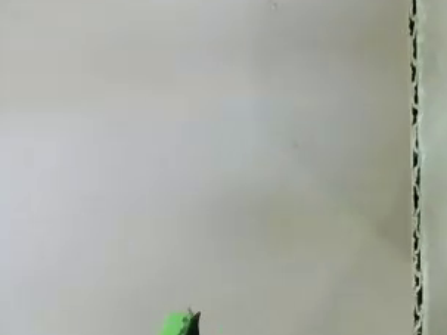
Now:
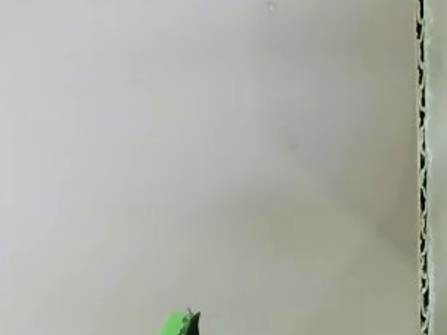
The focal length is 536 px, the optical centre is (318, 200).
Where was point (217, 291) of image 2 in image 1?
[217, 291]
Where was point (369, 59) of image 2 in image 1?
[369, 59]
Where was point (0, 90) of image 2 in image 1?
out of view
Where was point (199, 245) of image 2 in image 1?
[199, 245]
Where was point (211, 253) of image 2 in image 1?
[211, 253]
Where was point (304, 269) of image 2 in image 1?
[304, 269]
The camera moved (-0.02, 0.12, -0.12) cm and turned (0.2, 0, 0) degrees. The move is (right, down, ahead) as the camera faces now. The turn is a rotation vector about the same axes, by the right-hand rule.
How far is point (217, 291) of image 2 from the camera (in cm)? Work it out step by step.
Same point in image 1: (217, 291)
Lens distortion: small
With the camera's turn undone = (217, 291) rotated by (-0.2, 0, 0) degrees = (217, 293)
Disparity in y = 293 - 291 = 2 px, too small to triangulate
Estimated depth ≈ 32.0 cm
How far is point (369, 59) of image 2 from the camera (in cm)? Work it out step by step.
Same point in image 1: (369, 59)
Lens distortion: small
With the camera's turn undone = (369, 59) rotated by (-0.2, 0, 0) degrees = (369, 61)
Disparity in y = 61 - 59 = 2 px, too small to triangulate
Estimated depth ≈ 28.1 cm
